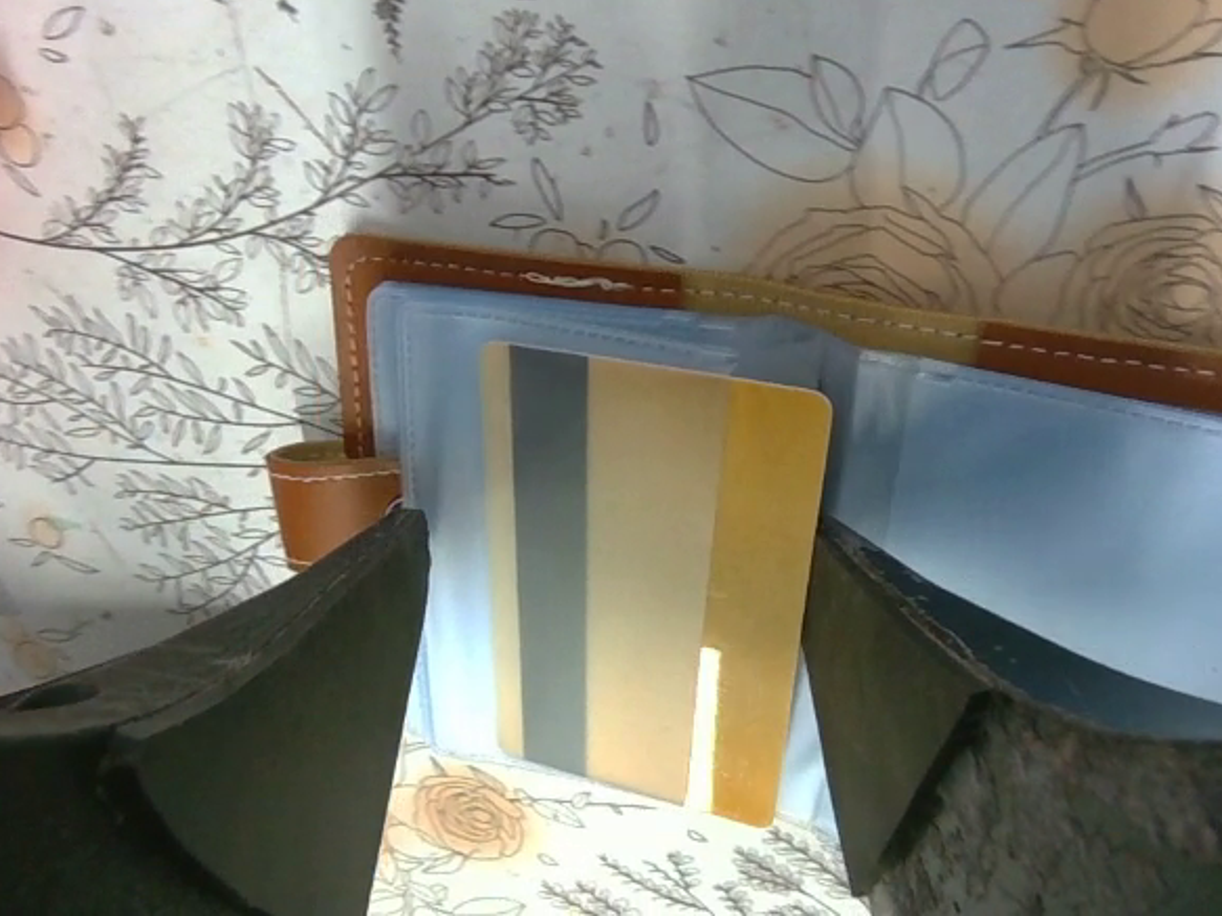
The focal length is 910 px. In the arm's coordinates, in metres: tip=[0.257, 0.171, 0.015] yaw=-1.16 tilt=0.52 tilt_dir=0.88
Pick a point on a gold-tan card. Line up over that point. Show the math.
Gold-tan card: at (659, 464)
Spot straight below the gripper: (609, 534)
Gap right in the picture ≈ 0.009 m
Gap up in the picture ≈ 0.017 m
Picture right, in the arm's axes = (cos(yaw), sin(yaw)) = (cos(-1.16), sin(-1.16)) = (0.399, -0.917)
Picture up, in the arm's axes = (-sin(yaw), cos(yaw)) = (0.917, 0.399)
Move = gap right × picture right + gap up × picture up = 0.009 × (0.399, -0.917) + 0.017 × (0.917, 0.399) = (0.019, -0.001) m
Target = tip + move = (0.257, 0.171) + (0.019, -0.001) = (0.276, 0.170) m
Distance to move = √(0.019² + (-0.001)²) = 0.019 m
Lined up before moving (within 0.02 m)? 0.019 < 0.02, so yes
